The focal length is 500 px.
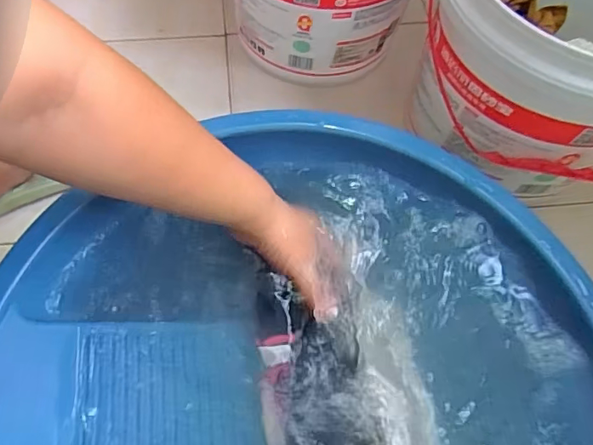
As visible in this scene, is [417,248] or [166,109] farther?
[417,248]

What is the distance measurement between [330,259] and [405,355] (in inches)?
3.71

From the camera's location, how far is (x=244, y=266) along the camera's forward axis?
1.466 ft

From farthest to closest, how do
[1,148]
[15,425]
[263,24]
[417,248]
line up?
[263,24]
[417,248]
[15,425]
[1,148]

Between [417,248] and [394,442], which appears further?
[417,248]

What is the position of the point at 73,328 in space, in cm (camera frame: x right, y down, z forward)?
(-18.0, 8.4, 40.4)

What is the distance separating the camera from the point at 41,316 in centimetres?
39.6

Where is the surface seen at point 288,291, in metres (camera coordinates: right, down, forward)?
(-0.008, 0.056, 0.442)

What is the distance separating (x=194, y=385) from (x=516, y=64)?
36.3cm

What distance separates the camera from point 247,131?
1.503 feet

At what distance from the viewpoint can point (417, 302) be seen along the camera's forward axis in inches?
17.41

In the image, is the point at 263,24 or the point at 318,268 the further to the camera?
the point at 263,24

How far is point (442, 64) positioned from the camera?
1.657 feet

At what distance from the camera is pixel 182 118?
12.88 inches

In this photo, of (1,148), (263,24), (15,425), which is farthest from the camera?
(263,24)

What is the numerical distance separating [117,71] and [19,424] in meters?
0.261

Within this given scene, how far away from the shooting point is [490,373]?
431mm

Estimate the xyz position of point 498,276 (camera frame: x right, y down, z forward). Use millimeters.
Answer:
(165, 41, 448)

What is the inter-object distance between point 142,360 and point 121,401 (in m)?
0.032

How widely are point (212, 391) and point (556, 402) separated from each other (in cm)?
25.8

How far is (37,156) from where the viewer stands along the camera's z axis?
0.931ft

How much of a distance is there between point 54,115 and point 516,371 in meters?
0.385

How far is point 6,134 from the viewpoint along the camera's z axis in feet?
0.856
